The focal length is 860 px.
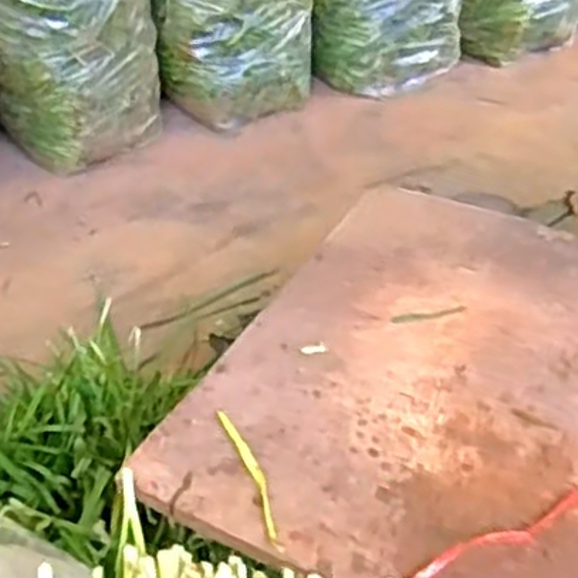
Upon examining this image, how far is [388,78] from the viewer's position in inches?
68.52

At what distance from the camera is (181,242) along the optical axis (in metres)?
1.36

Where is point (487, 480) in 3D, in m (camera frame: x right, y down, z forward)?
(0.123, 0.118, 0.558)

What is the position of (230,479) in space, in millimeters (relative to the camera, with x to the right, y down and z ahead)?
(-37, 120, 552)

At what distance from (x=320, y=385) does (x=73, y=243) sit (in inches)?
32.15

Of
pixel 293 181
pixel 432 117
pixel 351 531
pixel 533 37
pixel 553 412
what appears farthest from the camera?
pixel 533 37

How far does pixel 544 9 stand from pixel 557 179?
478 millimetres

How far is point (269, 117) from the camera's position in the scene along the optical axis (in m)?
1.67

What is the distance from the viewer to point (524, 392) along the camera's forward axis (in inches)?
24.44

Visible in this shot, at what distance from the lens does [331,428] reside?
58.9 centimetres

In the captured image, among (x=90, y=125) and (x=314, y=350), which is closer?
(x=314, y=350)

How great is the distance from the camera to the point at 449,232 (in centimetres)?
77.2

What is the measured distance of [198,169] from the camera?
5.133 feet

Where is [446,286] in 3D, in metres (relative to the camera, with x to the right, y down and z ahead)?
(0.128, -0.003, 0.717)

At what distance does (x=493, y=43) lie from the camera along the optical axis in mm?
1829

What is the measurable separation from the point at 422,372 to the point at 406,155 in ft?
3.25

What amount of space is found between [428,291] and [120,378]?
345mm

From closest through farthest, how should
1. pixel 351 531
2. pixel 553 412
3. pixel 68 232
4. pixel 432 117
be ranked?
pixel 351 531
pixel 553 412
pixel 68 232
pixel 432 117

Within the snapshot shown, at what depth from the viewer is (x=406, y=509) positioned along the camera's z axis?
0.54 metres

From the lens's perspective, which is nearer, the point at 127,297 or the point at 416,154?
the point at 127,297

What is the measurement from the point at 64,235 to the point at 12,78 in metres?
0.32

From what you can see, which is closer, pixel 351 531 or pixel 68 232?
pixel 351 531

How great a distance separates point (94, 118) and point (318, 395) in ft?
3.24
